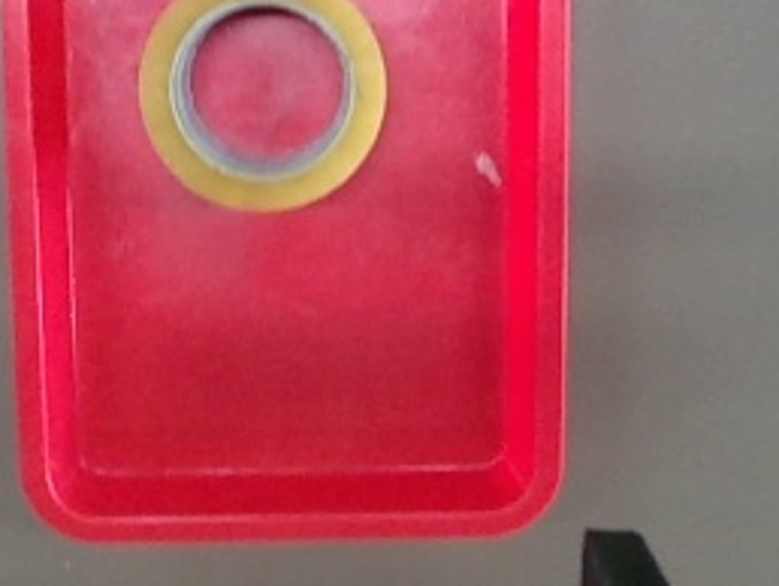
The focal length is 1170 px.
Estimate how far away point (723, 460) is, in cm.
59.7
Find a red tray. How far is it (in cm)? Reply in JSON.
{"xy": [288, 74], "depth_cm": 57.5}
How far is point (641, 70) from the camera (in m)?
0.577
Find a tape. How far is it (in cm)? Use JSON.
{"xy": [252, 185], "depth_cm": 53.6}
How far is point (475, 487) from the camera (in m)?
0.584
